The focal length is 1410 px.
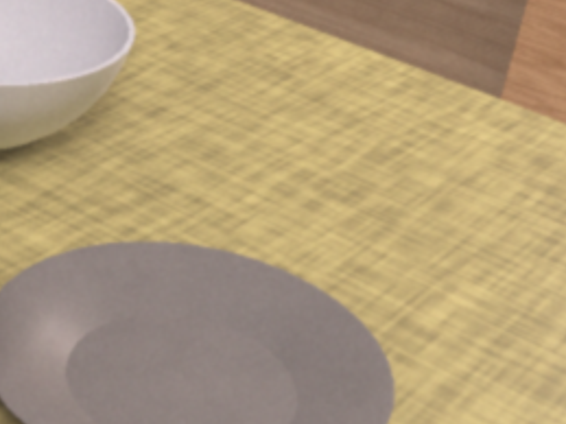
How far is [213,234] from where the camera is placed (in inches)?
29.72

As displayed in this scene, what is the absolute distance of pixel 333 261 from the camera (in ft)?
2.472

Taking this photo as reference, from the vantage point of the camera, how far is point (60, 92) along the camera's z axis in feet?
2.432

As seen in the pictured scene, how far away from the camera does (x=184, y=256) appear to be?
696 mm

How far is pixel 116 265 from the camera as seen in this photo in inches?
26.84

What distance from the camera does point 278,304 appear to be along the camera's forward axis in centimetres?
68.2

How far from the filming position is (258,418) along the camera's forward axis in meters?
0.618
